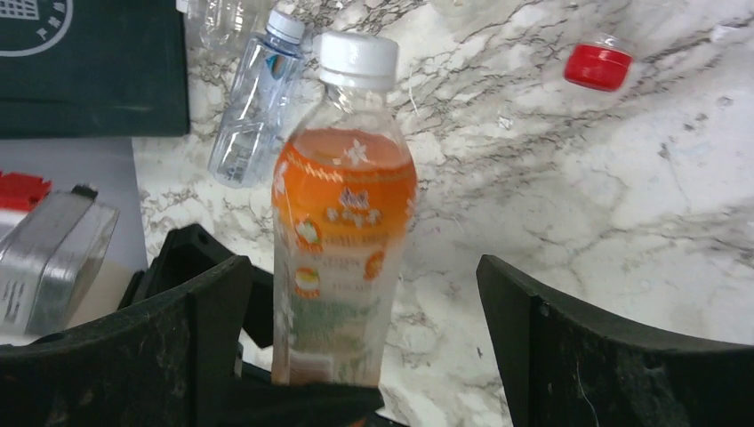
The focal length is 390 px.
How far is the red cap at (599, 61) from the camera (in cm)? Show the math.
Real span ≈ 3.2 cm
Edges: (571, 52), (629, 72)
Span in pixels = √((629 - 571)² + (72 - 52)²) = 61 px
Distance = focal length × real span / span in pixels = 390 × 3.2 / 61 = 20.5 cm
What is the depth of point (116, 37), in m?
0.426
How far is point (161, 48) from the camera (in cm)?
47.0
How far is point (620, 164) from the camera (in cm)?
24.2
